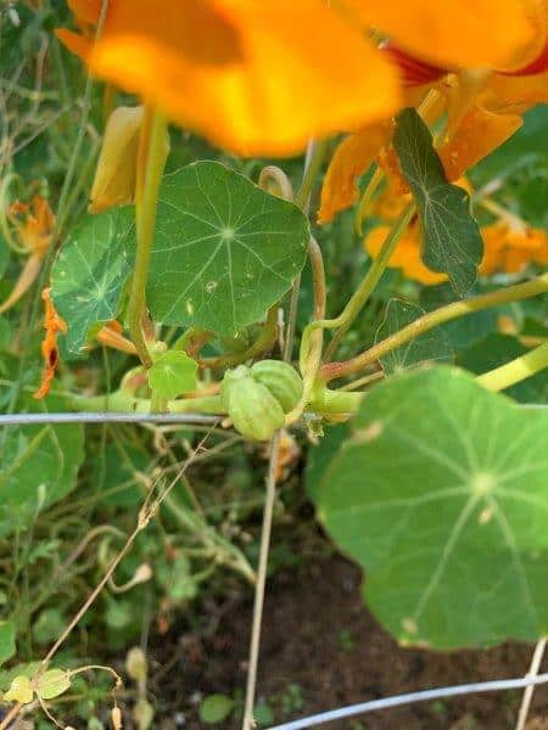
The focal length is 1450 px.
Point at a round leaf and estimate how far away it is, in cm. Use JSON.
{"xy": [222, 250], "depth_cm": 30.2}
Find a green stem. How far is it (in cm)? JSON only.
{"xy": [145, 230], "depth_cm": 24.9}
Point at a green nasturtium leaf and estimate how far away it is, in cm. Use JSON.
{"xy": [437, 206], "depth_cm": 29.2}
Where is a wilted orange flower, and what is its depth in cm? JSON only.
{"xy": [50, 343], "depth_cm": 30.3}
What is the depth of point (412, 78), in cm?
26.2
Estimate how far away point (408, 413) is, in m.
0.218
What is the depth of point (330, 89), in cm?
19.8
